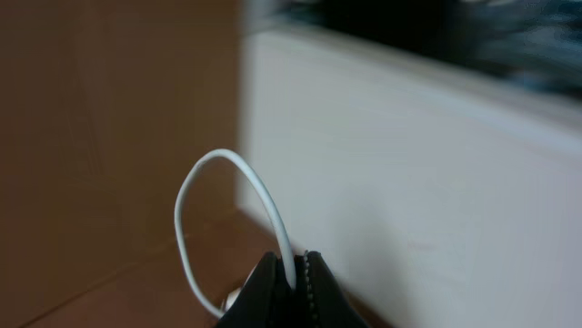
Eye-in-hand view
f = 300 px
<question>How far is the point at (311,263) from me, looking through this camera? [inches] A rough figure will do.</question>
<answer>3 in</answer>
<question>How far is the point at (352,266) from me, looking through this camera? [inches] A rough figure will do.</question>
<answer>19 in</answer>
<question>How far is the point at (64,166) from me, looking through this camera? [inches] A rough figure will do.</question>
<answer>15 in</answer>
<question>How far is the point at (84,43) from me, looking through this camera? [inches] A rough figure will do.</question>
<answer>13 in</answer>
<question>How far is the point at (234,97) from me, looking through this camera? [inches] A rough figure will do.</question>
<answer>20 in</answer>
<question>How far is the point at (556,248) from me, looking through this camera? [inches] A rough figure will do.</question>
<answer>12 in</answer>
